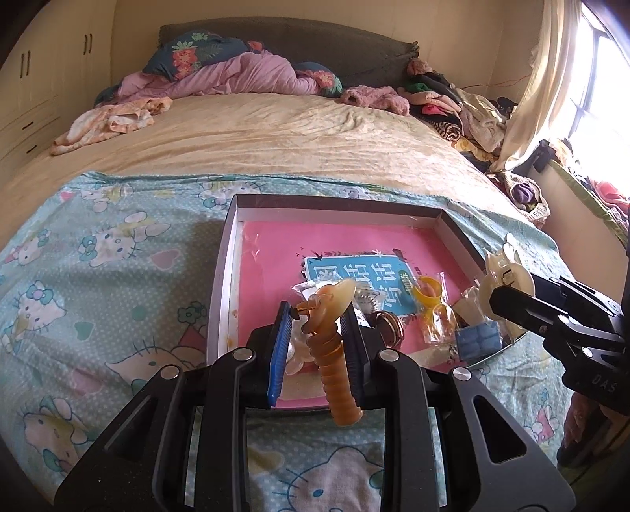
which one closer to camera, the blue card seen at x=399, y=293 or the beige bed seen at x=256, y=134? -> The blue card.
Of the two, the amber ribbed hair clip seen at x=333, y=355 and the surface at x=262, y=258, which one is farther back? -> The surface at x=262, y=258.
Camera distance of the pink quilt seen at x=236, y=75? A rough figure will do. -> Approx. 1.02 metres.
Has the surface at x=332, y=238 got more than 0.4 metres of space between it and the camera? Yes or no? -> No.
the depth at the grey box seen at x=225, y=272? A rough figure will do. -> Approx. 0.20 metres.
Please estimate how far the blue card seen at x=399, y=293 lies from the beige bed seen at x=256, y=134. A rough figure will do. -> Approx. 0.51 metres.
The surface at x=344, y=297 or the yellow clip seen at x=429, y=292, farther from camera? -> The yellow clip seen at x=429, y=292.
